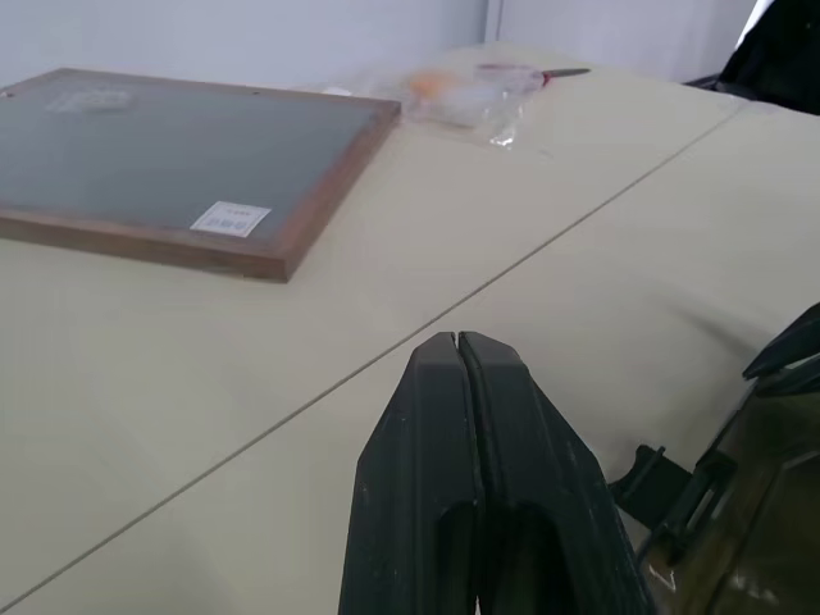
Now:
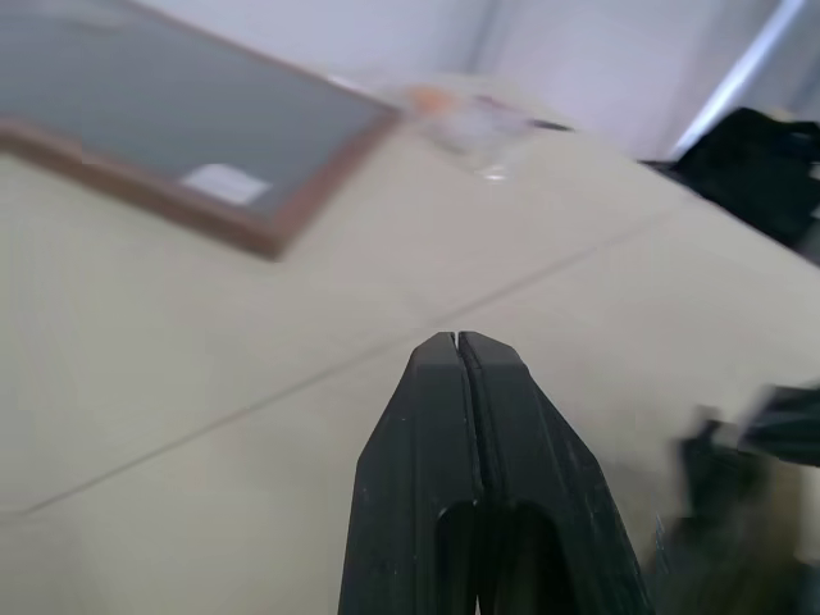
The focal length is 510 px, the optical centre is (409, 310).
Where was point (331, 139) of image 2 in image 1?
[329, 149]
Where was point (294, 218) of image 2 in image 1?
[298, 236]
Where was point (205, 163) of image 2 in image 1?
[208, 205]
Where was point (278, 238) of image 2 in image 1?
[286, 259]
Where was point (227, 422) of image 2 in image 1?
[251, 446]
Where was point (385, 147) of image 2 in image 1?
[388, 143]
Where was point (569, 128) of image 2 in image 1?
[586, 70]
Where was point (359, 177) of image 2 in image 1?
[363, 179]
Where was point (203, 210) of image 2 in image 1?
[209, 250]
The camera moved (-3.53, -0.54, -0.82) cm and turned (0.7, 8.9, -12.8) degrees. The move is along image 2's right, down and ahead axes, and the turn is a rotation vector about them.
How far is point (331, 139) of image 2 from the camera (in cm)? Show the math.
Same point in image 1: (329, 149)
Lens distortion: small
Without the rotation = (329, 149) rotated by (-0.7, -8.9, 12.8) degrees = (285, 128)
Parallax in x = 285 - 331 = -46 px
Pixels from centre = 285 - 409 = -124 px
Depth = (focal length · move right - pixels from centre · move ahead) / parallax = (510 · (-3.53) - (-124) · (-0.82)) / (-46) = (-1800.3 - 101.68) / (-46) = -1901.98 / (-46) = 41.3 cm
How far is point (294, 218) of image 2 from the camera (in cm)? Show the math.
Same point in image 1: (298, 236)
Lens distortion: small
Without the rotation = (298, 236) rotated by (-0.7, -8.9, 12.8) degrees = (232, 206)
Parallax in x = 232 - 294 = -62 px
Pixels from centre = 232 - 409 = -177 px
Depth = (focal length · move right - pixels from centre · move ahead) / parallax = (510 · (-3.53) - (-177) · (-0.82)) / (-62) = (-1800.3 - 145.14) / (-62) = -1945.44 / (-62) = 31.4 cm
